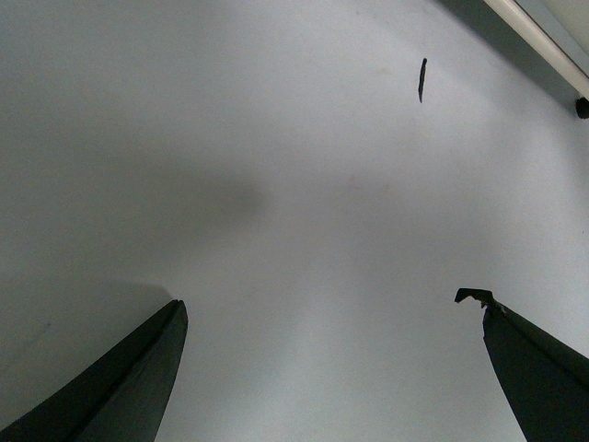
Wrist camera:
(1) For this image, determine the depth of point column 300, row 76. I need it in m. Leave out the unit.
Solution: 0.131
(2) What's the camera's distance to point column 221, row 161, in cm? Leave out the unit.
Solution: 11.2
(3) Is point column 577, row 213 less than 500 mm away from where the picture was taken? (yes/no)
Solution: yes
